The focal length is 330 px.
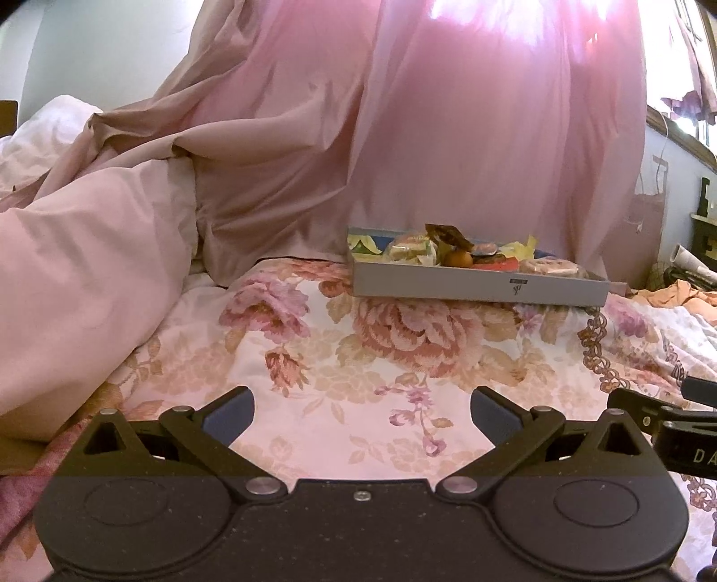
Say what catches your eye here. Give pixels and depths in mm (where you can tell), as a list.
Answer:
- bunched pink duvet (90, 269): 192 mm
- small orange fruit (458, 258)
- shallow grey box (475, 284): 344 mm
- wrapped round cake (412, 250): 353 mm

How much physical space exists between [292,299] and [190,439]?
30.0 centimetres

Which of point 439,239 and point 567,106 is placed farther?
point 567,106

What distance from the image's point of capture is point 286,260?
433 millimetres

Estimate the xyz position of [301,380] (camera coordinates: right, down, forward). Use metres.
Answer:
(-0.057, 0.070, 0.315)

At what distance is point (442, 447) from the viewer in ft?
0.829

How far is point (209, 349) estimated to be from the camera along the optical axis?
1.107 feet

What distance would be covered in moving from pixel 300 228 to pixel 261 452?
1.407ft

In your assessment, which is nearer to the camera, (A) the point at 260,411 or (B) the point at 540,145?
(A) the point at 260,411

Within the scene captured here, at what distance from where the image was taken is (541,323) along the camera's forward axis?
376 mm

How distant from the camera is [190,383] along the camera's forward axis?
28.8 cm

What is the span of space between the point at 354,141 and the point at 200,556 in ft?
1.771

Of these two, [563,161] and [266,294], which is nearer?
[266,294]

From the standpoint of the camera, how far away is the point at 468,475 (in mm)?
62

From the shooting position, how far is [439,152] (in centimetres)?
57.8

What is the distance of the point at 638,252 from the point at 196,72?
117.8cm

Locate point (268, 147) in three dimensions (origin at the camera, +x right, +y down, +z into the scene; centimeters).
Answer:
(-12.5, -21.6, 40.2)

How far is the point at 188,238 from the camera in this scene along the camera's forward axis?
1.306 feet
